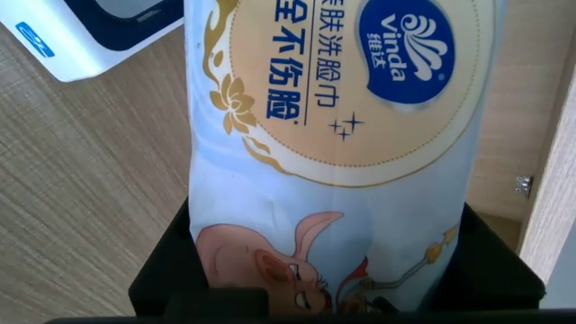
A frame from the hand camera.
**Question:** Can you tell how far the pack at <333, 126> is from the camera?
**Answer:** 6.5 cm

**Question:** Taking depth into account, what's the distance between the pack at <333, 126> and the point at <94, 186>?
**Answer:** 19.5 cm

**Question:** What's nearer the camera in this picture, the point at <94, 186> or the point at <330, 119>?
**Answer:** The point at <330, 119>

